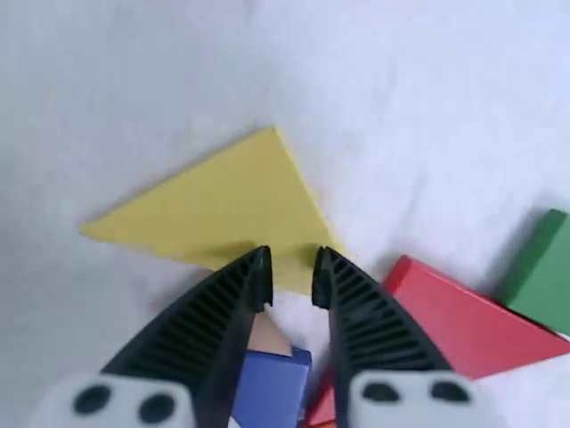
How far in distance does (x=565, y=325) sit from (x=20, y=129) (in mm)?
212

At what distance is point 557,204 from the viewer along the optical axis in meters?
0.154

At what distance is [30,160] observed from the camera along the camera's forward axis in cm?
14.1

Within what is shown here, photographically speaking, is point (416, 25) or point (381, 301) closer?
point (381, 301)

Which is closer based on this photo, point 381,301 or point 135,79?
point 381,301

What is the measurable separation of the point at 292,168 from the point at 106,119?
6.7cm

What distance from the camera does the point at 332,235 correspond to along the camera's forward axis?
0.493ft

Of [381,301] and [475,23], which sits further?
[475,23]

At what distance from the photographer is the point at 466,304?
0.154 meters

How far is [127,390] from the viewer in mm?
76

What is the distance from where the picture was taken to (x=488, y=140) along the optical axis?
0.483ft

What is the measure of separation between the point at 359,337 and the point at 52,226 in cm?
11.4

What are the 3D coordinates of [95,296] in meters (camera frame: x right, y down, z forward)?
(-0.069, 0.033, 0.151)

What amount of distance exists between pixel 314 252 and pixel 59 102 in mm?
104

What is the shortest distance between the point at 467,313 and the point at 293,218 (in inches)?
2.99

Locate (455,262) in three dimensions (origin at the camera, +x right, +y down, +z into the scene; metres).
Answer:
(0.067, 0.021, 0.155)

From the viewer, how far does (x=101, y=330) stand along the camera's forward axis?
0.152 metres

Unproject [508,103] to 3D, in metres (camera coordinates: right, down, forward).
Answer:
(0.083, -0.038, 0.146)

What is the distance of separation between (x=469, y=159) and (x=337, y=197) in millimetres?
50

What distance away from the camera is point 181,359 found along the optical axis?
8.8 cm

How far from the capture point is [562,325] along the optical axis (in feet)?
0.509
